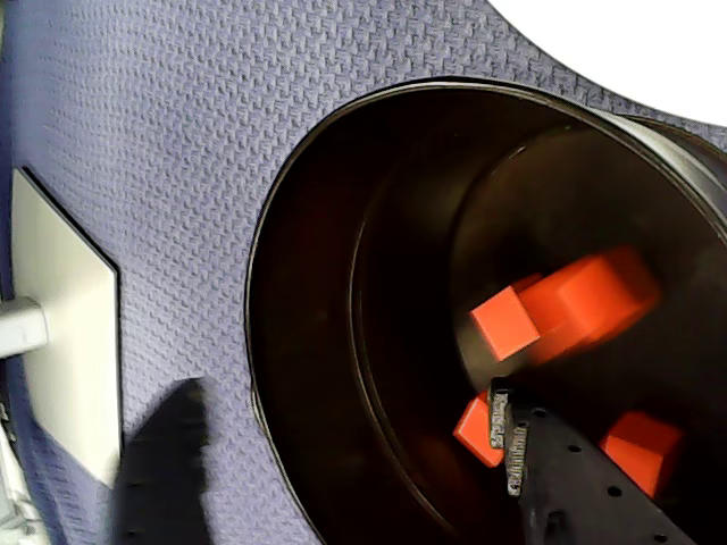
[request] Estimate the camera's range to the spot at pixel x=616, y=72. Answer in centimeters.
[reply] Roughly 17 centimeters.
